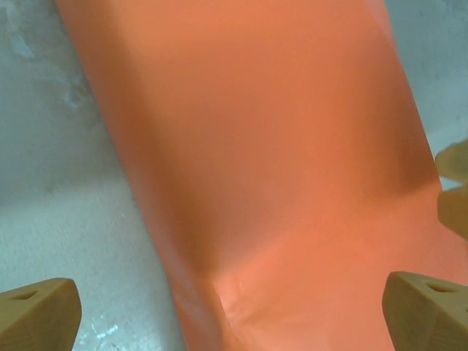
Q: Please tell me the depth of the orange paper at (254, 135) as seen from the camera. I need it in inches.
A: I'd say 5.3 in.
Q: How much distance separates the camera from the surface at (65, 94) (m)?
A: Close to 0.167 m.
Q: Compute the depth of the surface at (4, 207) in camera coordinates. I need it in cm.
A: Around 15.3 cm.
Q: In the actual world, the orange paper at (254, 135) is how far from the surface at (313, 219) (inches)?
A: ~1.8 in
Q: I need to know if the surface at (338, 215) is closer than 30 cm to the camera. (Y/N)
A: Y
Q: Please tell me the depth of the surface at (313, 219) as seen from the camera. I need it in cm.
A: Around 14.8 cm.
